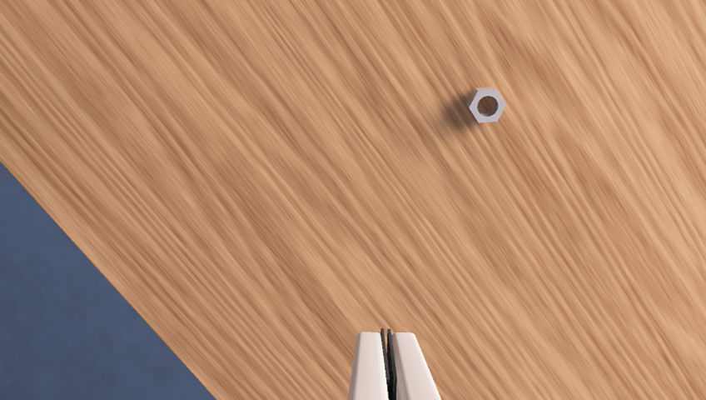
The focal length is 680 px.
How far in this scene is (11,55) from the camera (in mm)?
408

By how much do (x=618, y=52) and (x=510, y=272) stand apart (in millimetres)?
153

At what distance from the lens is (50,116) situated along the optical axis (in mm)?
420

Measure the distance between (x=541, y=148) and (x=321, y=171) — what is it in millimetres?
138

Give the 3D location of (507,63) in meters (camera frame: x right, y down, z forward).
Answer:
(0.093, -0.082, 0.408)

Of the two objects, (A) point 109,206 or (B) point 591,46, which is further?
(A) point 109,206

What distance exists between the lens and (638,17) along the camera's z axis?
39.9 cm

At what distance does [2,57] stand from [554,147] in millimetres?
340

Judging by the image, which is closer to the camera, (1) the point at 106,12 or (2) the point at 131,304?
(1) the point at 106,12

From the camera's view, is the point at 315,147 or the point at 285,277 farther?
the point at 285,277

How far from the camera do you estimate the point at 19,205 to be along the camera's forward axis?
1.23 m

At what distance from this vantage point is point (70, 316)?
4.258 feet

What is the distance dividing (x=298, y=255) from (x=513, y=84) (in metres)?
0.17

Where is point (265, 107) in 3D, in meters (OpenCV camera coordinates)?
(-0.054, -0.056, 0.417)

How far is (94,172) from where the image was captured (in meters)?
0.43

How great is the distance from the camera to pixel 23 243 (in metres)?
1.25

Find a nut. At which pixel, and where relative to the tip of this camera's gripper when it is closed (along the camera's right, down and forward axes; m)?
(491,114), offset (0.077, -0.084, 0.268)

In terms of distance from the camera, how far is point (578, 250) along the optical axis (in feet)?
1.46
